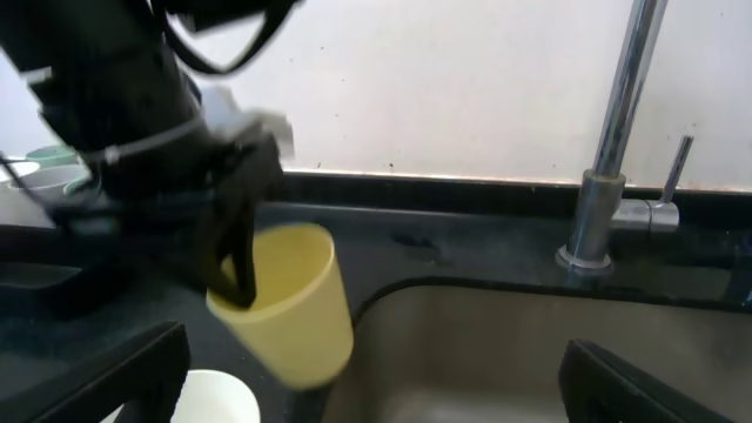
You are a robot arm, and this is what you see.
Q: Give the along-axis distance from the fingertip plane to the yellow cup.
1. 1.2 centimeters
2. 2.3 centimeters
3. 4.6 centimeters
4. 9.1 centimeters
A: 4.
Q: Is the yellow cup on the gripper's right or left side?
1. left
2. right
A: 1.
